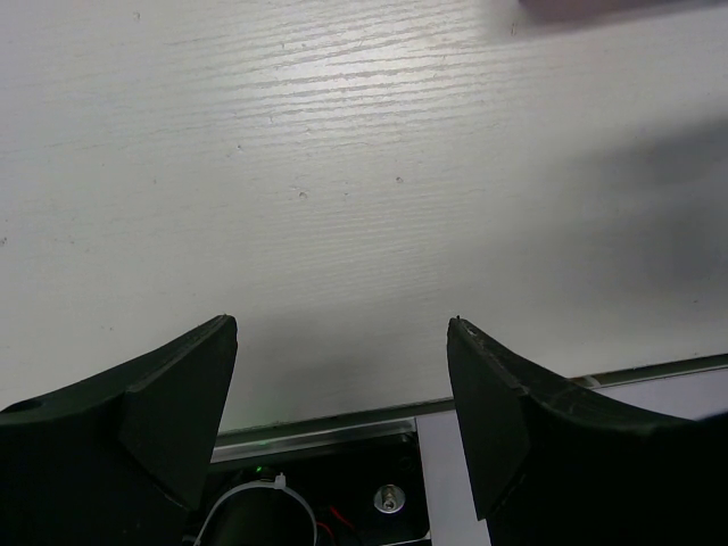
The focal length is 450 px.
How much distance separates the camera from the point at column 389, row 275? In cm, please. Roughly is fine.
About 26 cm.
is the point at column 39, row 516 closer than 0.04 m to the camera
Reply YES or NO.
NO.
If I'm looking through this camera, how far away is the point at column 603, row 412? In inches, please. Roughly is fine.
About 3 in.
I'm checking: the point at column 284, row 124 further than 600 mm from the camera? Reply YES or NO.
NO.
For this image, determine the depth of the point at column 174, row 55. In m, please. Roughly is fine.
About 0.23 m.
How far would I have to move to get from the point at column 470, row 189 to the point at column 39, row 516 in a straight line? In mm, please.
About 231 mm.
